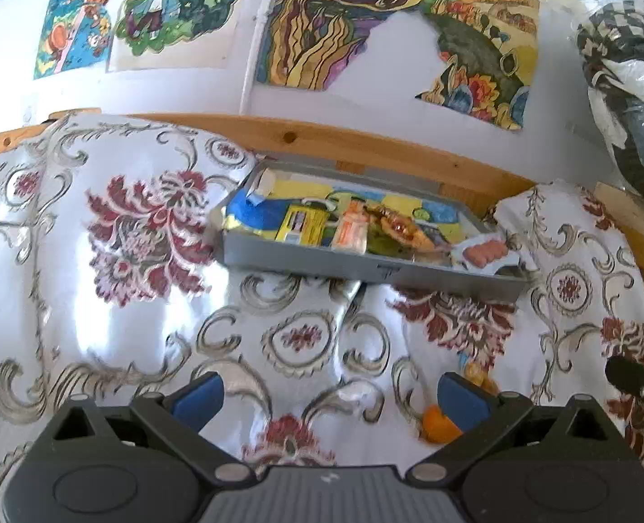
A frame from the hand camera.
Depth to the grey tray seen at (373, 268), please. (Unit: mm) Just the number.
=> 337
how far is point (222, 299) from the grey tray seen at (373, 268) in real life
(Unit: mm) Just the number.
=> 155
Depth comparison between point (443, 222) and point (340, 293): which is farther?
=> point (443, 222)
